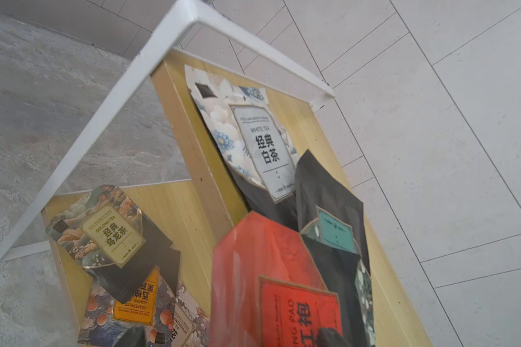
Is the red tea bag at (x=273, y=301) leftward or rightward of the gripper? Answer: right
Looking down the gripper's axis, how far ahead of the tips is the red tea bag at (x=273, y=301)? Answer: 6 millimeters
